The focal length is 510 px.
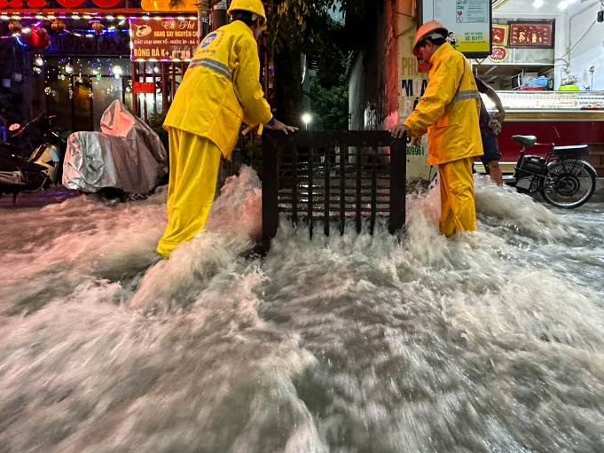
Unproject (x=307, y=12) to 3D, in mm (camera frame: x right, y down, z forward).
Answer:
(117, -3656, 8863)

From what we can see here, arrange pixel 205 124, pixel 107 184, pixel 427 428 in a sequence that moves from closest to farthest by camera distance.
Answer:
1. pixel 427 428
2. pixel 205 124
3. pixel 107 184

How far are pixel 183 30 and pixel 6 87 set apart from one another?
6797 mm

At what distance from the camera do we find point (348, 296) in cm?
306

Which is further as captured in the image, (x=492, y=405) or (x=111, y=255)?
(x=111, y=255)

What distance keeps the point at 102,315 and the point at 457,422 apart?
1885 mm

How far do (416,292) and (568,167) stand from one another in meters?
4.89

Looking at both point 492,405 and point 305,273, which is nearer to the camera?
point 492,405

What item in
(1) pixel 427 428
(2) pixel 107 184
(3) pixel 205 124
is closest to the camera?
(1) pixel 427 428

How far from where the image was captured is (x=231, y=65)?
12.0ft

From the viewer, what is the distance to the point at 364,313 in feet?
9.14

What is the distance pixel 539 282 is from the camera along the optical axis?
2.96 m

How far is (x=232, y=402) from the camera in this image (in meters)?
1.86

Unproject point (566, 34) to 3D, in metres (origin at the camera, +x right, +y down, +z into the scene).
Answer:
(6.52, -4.74, 12.16)

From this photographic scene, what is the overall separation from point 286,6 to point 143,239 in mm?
5646

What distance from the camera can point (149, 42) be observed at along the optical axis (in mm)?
10056

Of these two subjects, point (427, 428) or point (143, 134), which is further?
point (143, 134)

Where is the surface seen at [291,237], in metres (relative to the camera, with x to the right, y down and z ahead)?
(-0.07, 0.08, 4.04)

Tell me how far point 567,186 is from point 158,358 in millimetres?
6375

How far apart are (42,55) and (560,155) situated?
14.7 m

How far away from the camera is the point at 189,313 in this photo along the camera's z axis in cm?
279

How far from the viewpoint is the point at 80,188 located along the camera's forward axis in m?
6.55

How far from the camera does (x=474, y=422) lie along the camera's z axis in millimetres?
1703
